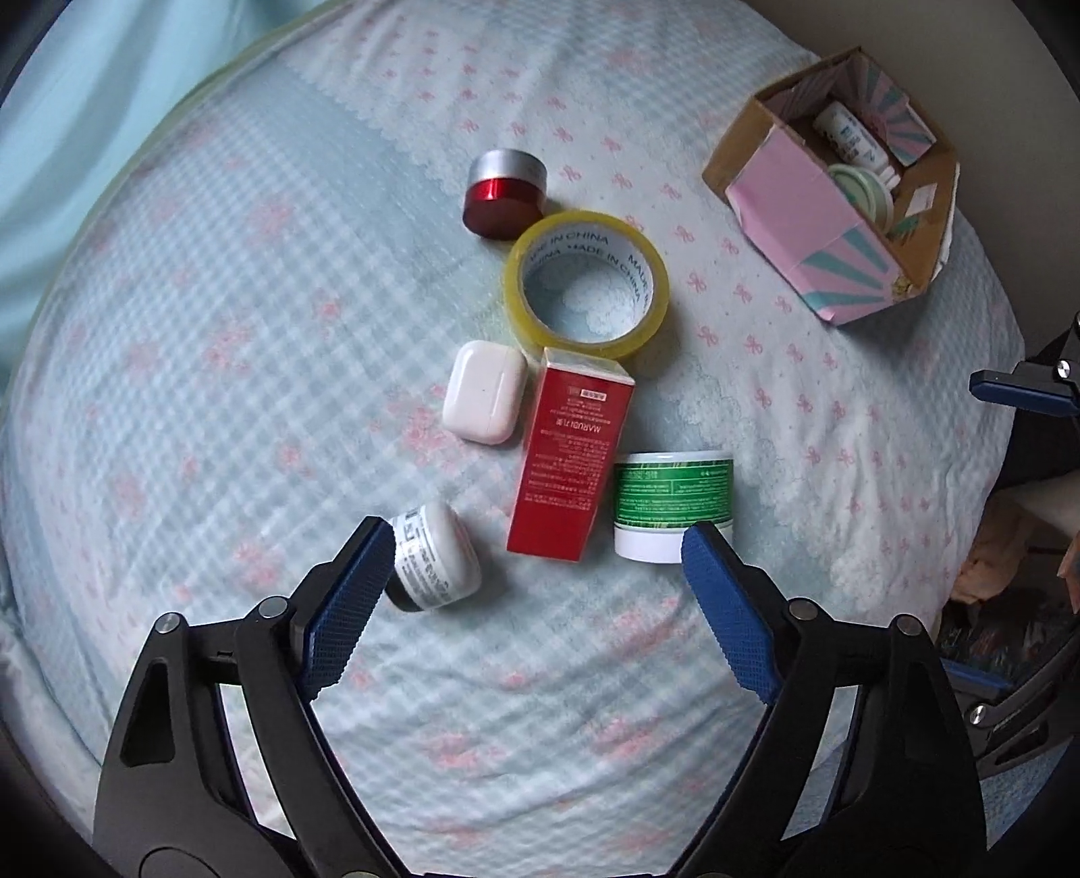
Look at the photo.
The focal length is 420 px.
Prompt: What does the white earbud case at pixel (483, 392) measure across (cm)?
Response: 4.5

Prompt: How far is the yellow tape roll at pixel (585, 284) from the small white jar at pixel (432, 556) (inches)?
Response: 7.8

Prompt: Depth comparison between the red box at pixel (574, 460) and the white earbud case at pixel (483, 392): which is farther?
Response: white earbud case

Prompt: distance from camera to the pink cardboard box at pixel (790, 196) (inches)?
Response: 8.2

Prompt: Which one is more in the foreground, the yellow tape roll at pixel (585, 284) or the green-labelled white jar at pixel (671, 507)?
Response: green-labelled white jar

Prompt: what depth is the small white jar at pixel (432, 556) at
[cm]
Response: 20.1

